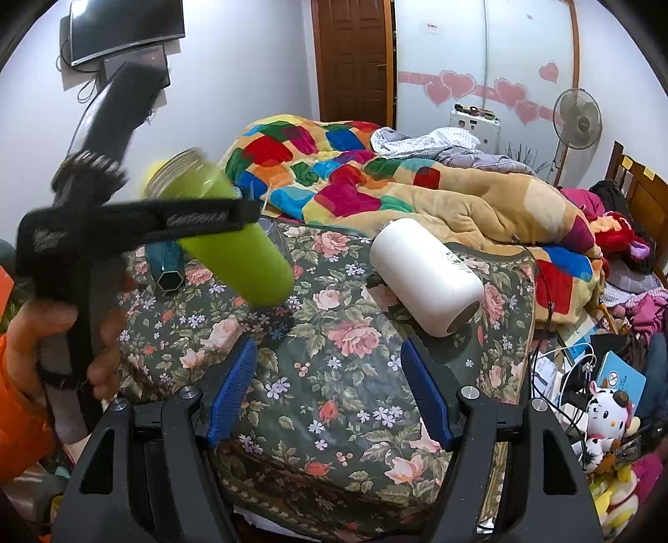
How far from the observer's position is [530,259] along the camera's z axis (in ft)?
1.345

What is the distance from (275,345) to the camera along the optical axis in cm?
29.7

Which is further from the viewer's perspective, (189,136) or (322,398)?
(189,136)

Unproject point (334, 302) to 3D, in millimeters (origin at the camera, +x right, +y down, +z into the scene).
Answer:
(11, 34, 332)

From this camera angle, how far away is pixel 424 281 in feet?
0.825

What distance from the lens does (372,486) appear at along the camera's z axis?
0.180 meters

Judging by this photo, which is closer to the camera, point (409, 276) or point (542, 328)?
point (409, 276)

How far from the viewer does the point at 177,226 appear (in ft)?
0.363

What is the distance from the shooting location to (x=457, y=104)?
1.377 m

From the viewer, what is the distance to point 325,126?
1.021 metres

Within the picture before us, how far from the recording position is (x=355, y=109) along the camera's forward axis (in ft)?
7.881

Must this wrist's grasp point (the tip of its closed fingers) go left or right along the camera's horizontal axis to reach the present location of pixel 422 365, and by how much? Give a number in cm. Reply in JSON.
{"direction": "right", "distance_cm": 3.6}

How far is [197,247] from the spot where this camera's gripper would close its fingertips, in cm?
12.3

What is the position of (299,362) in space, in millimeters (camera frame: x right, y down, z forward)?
(-30, 97, 280)

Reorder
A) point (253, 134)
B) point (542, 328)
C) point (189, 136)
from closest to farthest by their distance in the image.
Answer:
1. point (542, 328)
2. point (253, 134)
3. point (189, 136)

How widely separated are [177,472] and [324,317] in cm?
28.0

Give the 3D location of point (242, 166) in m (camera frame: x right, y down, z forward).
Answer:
(-0.278, -0.364, 0.777)

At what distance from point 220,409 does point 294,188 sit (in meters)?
0.734

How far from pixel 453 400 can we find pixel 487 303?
0.326 meters

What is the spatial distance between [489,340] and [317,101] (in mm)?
3062

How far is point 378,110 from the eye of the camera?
2.317m

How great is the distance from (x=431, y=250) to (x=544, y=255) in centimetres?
43.1

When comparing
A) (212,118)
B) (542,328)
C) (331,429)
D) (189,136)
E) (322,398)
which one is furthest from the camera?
(212,118)

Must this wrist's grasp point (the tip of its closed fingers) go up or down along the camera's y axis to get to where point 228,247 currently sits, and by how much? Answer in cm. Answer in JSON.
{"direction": "up", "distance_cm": 5.8}

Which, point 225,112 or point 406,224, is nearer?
point 406,224

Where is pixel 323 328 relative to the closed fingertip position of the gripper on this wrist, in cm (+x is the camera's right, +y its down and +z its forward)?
(-0.4, 2.6, 17.8)

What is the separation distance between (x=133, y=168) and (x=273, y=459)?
1479 mm
